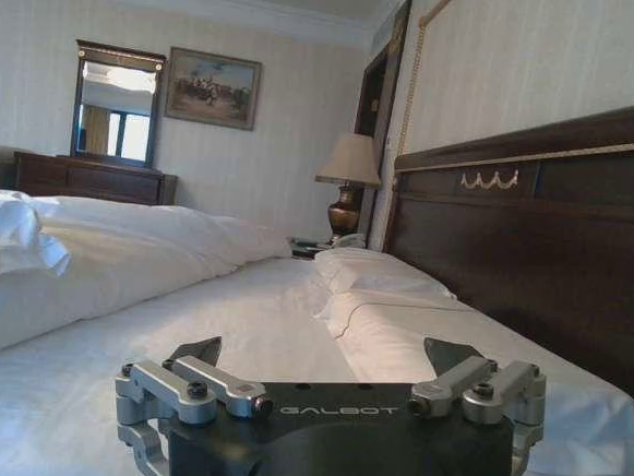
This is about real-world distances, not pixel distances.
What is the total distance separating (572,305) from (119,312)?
105.2cm

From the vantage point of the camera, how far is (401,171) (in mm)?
2287

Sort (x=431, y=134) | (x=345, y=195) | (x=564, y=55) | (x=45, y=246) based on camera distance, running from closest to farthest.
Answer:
1. (x=45, y=246)
2. (x=564, y=55)
3. (x=431, y=134)
4. (x=345, y=195)

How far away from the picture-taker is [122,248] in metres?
1.05

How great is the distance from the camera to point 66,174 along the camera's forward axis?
11.014 feet

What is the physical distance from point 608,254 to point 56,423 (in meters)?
1.03

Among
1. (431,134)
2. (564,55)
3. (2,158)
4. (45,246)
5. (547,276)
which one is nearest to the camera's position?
(45,246)

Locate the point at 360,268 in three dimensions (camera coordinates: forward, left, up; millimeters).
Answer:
(1615, -163, -113)

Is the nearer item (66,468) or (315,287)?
(66,468)

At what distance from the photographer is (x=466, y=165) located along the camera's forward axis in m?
1.56

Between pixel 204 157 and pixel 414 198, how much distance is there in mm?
2455

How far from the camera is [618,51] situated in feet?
3.32

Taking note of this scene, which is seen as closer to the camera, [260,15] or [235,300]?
[235,300]

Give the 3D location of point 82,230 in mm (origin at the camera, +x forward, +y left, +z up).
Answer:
(1024, 573, 17)

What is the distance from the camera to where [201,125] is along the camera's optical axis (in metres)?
3.90

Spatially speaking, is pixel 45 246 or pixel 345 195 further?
pixel 345 195

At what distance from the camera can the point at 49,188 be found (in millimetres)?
3355

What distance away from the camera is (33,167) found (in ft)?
10.90

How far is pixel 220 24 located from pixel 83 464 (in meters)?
4.01

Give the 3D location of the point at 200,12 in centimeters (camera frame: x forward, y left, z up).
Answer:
(377.1, 103.2, 199.3)

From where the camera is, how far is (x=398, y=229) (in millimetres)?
2260

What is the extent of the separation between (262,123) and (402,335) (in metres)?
3.43

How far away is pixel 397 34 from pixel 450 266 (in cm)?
198.9
